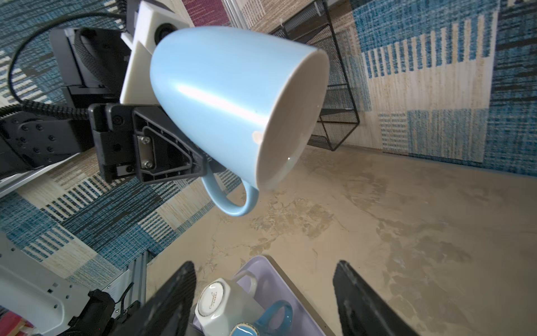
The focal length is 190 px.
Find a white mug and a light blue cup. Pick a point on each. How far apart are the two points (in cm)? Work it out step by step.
White mug: pixel (226, 306), depth: about 27.3 cm
Light blue cup: pixel (239, 84), depth: about 8.4 cm
Gap across the image: about 22.7 cm
Depth gap = 27.3 - 8.4 = 18.9 cm
Straight-line distance = sqrt(gap across the image^2 + depth gap^2) = sqrt(22.7^2 + 18.9^2) = 29.5 cm
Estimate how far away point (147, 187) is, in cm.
68.5
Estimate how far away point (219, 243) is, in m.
0.561
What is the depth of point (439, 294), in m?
0.264
